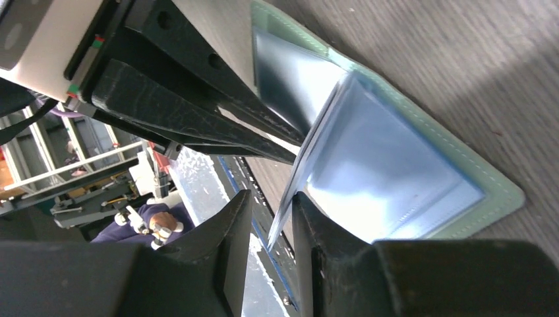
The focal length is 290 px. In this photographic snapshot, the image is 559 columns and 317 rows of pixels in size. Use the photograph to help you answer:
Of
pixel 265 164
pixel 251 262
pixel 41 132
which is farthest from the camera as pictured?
pixel 41 132

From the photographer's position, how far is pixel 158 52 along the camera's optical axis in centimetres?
14.7

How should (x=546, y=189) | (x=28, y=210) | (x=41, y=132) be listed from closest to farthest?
1. (x=546, y=189)
2. (x=41, y=132)
3. (x=28, y=210)

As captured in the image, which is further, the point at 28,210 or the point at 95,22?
the point at 28,210

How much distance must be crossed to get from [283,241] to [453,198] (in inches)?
8.34

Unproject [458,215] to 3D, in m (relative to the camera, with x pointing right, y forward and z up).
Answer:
(0.079, 0.122, -0.023)

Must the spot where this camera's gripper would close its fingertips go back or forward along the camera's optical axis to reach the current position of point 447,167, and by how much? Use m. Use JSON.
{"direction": "back", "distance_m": 0.033}

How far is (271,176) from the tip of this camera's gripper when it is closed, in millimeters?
122

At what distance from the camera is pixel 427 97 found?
0.380 ft

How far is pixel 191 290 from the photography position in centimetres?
5.2

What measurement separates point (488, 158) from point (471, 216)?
1.07 inches

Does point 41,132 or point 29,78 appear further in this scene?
point 41,132

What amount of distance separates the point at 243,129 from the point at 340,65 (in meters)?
0.064

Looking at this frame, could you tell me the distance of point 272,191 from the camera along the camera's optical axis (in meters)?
0.282

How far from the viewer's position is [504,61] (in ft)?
0.296

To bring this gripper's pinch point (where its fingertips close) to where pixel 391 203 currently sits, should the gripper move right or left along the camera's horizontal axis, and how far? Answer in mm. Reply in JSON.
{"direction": "right", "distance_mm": 63}

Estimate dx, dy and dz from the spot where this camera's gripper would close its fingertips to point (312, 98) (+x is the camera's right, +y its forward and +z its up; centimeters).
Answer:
(2.4, 1.6, 5.5)

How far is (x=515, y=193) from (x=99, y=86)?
0.171 metres

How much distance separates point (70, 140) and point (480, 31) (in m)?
4.151

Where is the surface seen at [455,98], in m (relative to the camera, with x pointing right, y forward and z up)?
(0.068, 0.107, 0.024)

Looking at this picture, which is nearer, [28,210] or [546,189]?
[546,189]

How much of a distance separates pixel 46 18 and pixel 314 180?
163 mm

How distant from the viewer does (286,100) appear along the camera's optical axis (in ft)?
0.607

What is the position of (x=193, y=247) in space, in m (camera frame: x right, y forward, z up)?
(-0.021, 0.074, -0.022)

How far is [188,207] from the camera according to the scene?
76.9 cm

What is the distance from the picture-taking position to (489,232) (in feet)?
0.380

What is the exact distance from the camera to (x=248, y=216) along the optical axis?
0.126 metres
